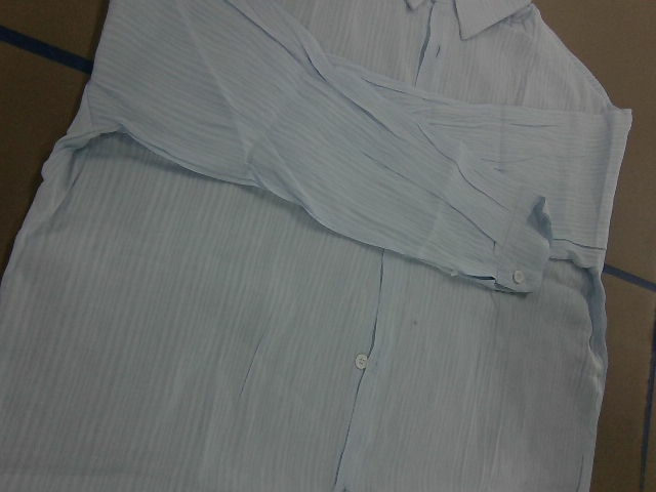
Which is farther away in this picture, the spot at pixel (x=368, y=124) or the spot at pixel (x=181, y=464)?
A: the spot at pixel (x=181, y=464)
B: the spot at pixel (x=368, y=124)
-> B
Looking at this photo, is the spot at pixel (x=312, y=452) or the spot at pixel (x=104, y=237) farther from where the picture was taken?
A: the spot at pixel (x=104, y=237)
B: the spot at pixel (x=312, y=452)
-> B
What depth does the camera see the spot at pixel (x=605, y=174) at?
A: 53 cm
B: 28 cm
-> A
